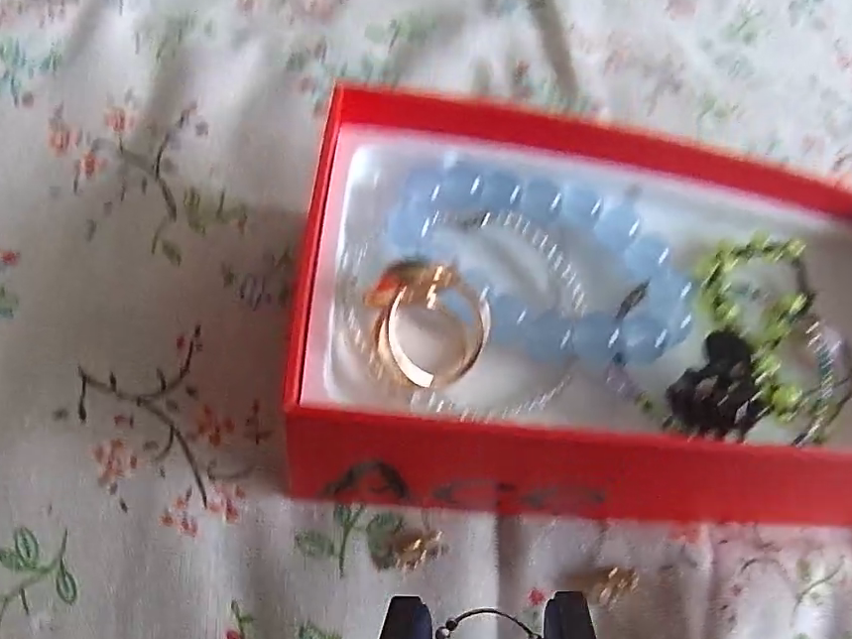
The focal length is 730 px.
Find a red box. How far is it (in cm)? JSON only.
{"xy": [347, 453], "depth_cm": 15.3}
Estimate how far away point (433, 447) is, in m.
0.15
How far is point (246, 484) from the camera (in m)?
0.18
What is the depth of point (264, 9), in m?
0.25
